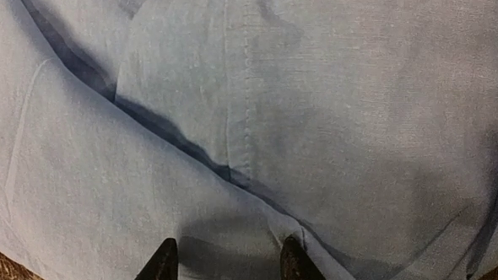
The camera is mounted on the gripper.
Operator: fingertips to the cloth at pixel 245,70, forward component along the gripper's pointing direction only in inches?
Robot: 0.7 in.
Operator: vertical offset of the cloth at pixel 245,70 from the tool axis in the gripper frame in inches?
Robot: Up: 2.4 in.
